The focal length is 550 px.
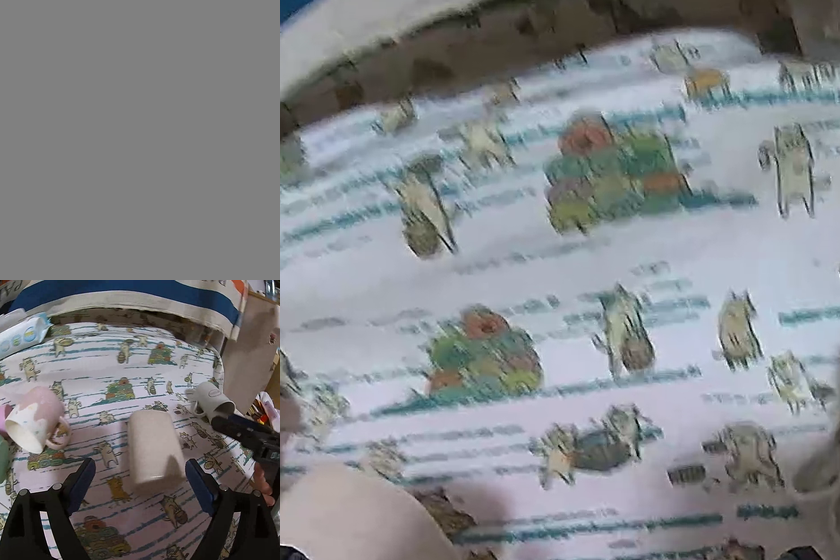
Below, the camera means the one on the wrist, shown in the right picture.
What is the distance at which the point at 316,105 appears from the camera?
0.413 meters

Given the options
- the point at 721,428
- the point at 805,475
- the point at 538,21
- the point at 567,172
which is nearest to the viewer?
the point at 805,475

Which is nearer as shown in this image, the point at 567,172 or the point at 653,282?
the point at 567,172

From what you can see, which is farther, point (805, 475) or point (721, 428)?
point (721, 428)

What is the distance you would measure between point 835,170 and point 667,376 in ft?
0.497

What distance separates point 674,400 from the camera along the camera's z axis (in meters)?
0.279

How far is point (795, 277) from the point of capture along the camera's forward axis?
30.0cm

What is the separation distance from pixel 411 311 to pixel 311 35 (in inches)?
7.77

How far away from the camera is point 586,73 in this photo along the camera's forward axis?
1.101 feet

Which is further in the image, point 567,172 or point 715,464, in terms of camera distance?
point 567,172

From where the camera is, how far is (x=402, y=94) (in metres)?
0.402

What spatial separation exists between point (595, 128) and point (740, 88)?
78 mm

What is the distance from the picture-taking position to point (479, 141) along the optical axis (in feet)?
0.904

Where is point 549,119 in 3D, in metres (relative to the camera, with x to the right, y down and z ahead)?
(-0.005, -0.082, 0.272)

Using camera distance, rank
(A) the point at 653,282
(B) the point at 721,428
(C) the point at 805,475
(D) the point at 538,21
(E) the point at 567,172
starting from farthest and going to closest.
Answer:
(D) the point at 538,21
(A) the point at 653,282
(E) the point at 567,172
(B) the point at 721,428
(C) the point at 805,475

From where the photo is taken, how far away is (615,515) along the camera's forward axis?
0.219 metres

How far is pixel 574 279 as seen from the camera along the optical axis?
31.0 centimetres

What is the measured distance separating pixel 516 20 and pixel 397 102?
0.367 feet

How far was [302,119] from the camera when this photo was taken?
41.6 cm

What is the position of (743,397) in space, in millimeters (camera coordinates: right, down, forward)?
(96, 59, 272)

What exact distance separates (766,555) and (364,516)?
151 mm

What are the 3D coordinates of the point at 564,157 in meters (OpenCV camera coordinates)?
(0.003, -0.063, 0.278)

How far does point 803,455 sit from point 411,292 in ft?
0.752
